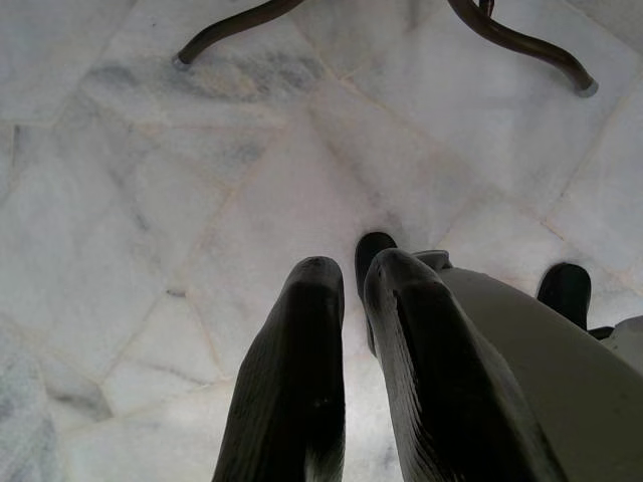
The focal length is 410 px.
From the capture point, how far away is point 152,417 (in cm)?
67.1

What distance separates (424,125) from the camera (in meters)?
0.64

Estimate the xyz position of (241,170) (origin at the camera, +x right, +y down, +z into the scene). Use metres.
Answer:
(-0.136, -0.110, 0.657)

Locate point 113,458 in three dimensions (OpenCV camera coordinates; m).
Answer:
(-0.355, 0.366, 0.677)

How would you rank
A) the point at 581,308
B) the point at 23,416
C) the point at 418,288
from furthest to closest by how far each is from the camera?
1. the point at 23,416
2. the point at 581,308
3. the point at 418,288

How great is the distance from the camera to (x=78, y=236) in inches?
26.81

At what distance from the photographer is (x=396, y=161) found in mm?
643

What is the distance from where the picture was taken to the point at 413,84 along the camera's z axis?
64.0cm

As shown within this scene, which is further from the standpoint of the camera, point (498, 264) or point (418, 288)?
point (498, 264)

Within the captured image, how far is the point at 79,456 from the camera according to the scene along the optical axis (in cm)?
68.1

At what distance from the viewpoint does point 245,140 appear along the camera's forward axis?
2.152 ft

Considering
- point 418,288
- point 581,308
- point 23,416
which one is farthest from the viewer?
point 23,416

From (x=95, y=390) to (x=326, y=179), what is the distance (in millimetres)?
518

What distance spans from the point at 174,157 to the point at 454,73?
0.47m

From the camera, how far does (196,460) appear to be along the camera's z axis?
667 mm

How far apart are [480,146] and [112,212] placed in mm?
605

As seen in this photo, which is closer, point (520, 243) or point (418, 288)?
point (418, 288)

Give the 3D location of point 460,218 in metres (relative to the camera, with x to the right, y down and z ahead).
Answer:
(0.210, -0.032, 0.639)

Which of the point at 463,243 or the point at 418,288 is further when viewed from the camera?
the point at 463,243

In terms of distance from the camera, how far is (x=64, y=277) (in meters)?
0.68

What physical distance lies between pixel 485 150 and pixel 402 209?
15.9 cm

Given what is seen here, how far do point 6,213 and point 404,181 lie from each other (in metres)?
0.67

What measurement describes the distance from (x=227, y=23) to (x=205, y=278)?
377mm
